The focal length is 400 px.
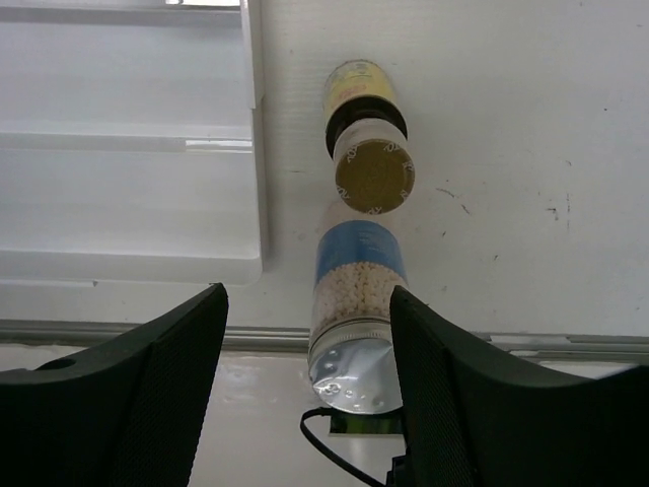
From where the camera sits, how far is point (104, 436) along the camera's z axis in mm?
67

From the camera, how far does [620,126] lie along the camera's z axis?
0.27m

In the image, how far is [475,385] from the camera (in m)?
0.07

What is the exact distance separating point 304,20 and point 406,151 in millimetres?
159

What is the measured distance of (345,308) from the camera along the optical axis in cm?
19.7

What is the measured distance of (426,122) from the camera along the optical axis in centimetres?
27.2

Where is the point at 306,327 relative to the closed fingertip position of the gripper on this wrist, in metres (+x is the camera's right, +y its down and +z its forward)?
(-0.011, 0.057, 0.228)

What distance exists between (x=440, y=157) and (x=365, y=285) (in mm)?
130

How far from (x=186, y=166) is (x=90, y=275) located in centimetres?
11.7

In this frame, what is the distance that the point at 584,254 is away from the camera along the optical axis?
0.32 meters

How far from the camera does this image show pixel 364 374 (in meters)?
0.19

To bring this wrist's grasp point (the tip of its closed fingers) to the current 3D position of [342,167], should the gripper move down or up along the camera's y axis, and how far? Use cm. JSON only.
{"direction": "up", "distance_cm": 4.4}

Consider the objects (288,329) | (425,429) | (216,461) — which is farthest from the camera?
(216,461)

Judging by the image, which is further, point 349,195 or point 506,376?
point 349,195

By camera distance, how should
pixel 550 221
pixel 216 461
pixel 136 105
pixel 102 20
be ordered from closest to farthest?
pixel 102 20 < pixel 136 105 < pixel 550 221 < pixel 216 461

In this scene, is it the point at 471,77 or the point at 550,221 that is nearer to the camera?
the point at 471,77

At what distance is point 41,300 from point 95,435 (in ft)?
1.25

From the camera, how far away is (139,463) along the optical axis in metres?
0.08

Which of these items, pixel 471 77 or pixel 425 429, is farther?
pixel 471 77

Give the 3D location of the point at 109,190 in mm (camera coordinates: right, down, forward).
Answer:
(-165, -45, 302)

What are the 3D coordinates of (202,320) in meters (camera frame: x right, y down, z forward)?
(-0.037, 0.021, 0.119)

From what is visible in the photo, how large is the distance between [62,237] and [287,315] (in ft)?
0.66

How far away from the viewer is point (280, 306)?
0.36m

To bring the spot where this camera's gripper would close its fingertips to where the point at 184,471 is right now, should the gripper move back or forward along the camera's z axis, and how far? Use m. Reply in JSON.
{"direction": "back", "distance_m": 0.044}

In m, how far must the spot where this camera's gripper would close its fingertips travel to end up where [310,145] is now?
0.16

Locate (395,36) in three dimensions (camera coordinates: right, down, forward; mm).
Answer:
(44, -132, 245)
